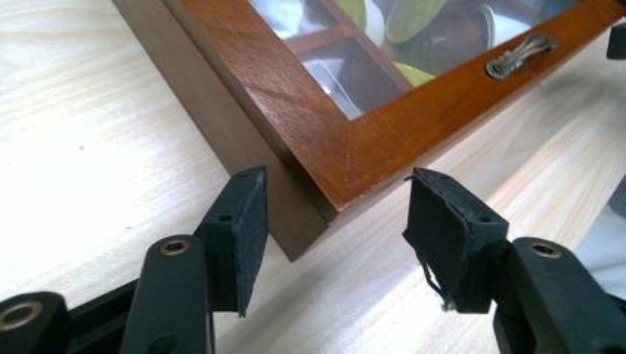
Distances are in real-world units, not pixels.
I'd like to know the distance between pixel column 589, row 314 and pixel column 521, row 67.
127 mm
Please report the distance between the lens and pixel column 455, row 207.
77 mm
distance from camera to pixel column 263, row 195?
93 mm
Along the camera's optical axis, how much farther is pixel column 521, row 67 than pixel column 400, row 130?
36 mm
